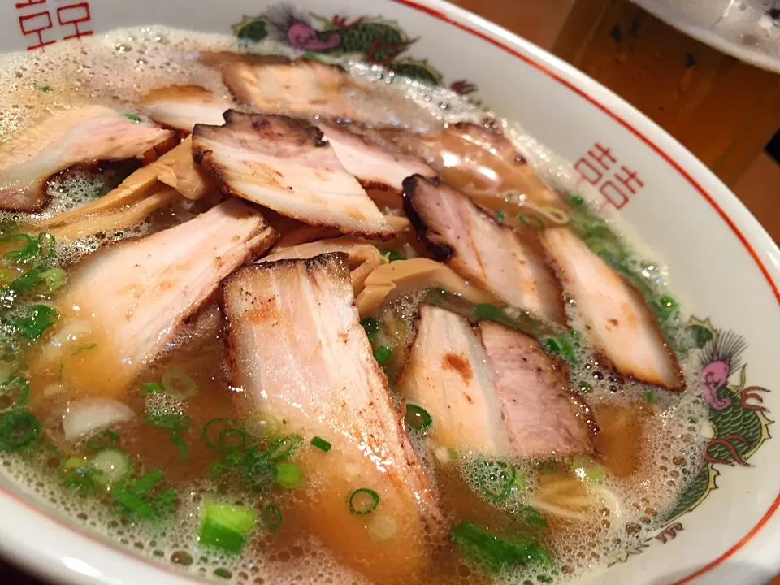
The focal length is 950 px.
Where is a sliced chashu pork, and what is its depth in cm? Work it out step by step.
Pixel: (142, 297)
Edges: (40, 383), (252, 210)
Apparent size = sqrt((252 - 40)^2 + (383 - 210)^2) = 274 px
Actual size ≈ 6.0 cm
Depth = focal length * actual size / apparent size = 950 * 6.0 / 274 = 20.8 cm
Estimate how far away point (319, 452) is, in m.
0.197
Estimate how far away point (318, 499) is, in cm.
19.4
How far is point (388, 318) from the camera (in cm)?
23.1
